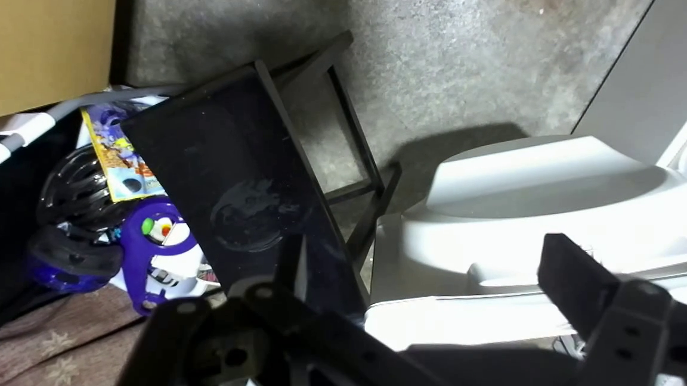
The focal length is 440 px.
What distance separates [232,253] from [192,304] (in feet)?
2.152

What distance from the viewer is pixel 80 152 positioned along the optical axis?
3.637 feet

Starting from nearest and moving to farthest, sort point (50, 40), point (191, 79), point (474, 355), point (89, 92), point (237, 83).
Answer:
point (474, 355) < point (237, 83) < point (50, 40) < point (89, 92) < point (191, 79)

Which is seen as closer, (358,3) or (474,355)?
(474,355)

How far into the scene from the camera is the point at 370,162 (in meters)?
1.123

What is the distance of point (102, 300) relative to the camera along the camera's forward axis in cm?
130.8

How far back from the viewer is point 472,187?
69.3 centimetres

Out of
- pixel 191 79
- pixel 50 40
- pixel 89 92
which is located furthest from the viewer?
pixel 191 79

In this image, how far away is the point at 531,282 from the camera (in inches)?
19.91

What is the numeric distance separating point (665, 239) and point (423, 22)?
89.3 cm

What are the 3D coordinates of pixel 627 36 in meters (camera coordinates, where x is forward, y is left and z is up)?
(1.167, -0.754, 0.417)

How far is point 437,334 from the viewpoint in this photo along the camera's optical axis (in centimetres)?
52.0

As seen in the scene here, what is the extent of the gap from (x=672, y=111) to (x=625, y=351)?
3.501ft

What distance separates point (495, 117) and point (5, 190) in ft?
4.255

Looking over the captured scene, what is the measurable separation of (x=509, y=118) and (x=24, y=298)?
56.46 inches

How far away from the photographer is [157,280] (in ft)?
4.193

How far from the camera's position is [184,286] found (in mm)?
1291

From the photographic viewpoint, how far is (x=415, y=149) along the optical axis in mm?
1348

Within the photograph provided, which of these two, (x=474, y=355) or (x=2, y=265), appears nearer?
(x=474, y=355)

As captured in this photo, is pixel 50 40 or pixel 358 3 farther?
pixel 358 3

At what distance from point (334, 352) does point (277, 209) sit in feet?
2.059

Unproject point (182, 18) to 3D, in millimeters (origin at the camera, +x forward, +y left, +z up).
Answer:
(1277, 470, 510)

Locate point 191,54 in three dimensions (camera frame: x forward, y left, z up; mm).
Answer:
(1313, 457, 416)
